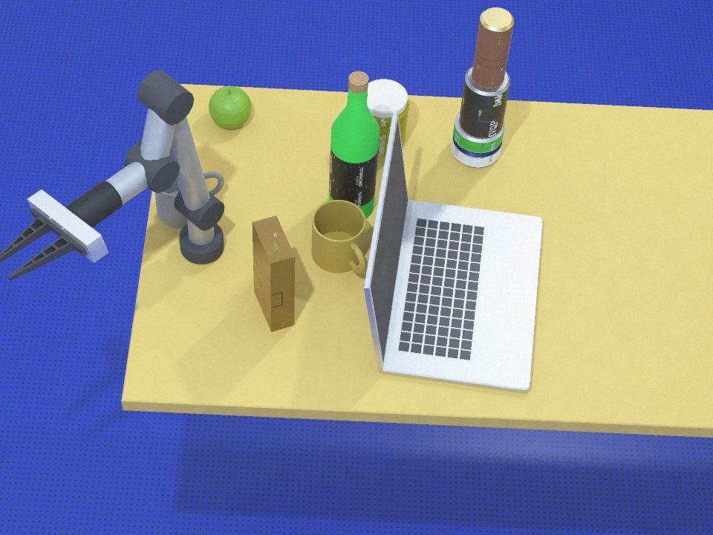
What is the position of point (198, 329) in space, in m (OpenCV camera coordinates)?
(-0.245, 0.096, 2.297)

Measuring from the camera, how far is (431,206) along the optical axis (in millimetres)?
2448

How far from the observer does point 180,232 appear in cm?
237.0

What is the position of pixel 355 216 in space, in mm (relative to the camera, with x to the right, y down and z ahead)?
(-2, -82, 2370)

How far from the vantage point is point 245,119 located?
8.276ft

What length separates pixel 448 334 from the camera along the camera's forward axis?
229.7 centimetres

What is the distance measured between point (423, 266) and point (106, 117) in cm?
142.7

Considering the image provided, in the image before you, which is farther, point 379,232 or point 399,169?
point 399,169

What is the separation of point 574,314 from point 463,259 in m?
0.198

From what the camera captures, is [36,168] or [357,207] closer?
[357,207]

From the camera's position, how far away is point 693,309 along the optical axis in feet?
7.740

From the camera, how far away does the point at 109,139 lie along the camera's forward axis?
351.7 centimetres

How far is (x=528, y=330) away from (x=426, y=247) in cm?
22.0

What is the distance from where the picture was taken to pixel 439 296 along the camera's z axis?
2.340 metres

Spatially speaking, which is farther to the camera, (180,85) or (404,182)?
(404,182)

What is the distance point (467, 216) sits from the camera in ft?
8.001

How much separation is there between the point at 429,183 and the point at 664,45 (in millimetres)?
1512
